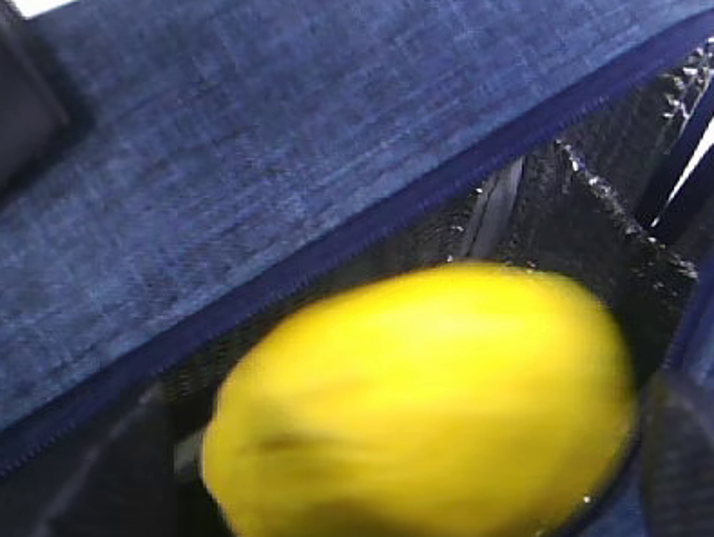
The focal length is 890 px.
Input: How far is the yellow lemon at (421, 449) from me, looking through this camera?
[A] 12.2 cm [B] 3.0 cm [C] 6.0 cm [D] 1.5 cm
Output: [A]
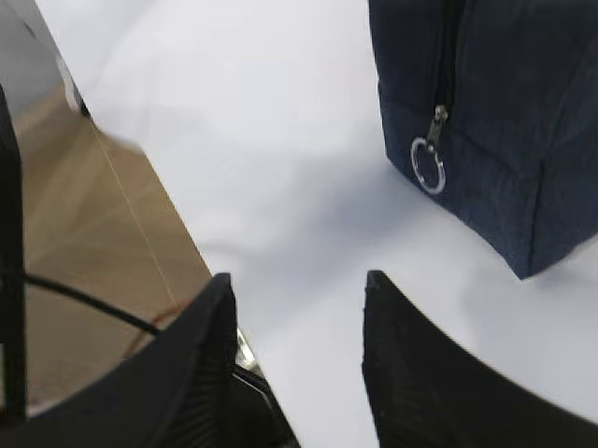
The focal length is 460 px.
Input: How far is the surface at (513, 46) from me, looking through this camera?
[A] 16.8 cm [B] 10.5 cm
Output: [A]
